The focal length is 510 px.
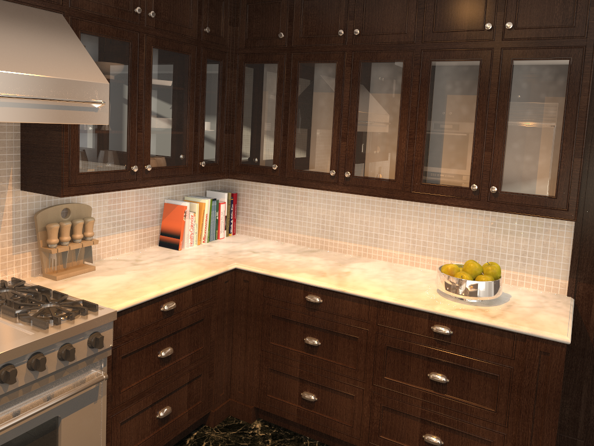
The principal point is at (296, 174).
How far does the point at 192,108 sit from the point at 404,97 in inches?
46.9

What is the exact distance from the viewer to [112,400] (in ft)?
7.31

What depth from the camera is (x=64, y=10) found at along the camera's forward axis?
2.19 m

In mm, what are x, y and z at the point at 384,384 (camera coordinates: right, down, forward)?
(433, 1031, 2523)

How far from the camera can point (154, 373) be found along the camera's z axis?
8.02 feet

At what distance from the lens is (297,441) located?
9.15 ft

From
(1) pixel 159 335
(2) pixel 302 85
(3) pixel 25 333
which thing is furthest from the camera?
(2) pixel 302 85

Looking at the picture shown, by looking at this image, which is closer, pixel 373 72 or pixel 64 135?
pixel 64 135

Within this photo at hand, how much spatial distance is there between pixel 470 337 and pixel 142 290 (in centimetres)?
151

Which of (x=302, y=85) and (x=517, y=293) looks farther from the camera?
(x=302, y=85)

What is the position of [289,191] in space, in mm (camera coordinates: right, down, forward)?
(-52, 116, 3430)

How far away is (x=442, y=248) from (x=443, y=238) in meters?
0.06

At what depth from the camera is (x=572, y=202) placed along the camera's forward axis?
234cm

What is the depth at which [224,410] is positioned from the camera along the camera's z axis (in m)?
2.95

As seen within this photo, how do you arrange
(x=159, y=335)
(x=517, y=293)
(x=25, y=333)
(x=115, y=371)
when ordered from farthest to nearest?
(x=517, y=293)
(x=159, y=335)
(x=115, y=371)
(x=25, y=333)

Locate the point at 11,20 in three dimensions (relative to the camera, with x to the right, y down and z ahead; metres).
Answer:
(-1.06, -0.57, 1.91)

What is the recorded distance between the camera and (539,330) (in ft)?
7.07

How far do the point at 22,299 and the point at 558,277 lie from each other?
101 inches

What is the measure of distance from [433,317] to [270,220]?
144 cm

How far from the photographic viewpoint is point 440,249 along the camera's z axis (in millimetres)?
2952

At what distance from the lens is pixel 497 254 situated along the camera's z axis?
9.18ft

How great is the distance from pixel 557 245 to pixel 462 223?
0.49m

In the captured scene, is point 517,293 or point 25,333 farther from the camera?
point 517,293
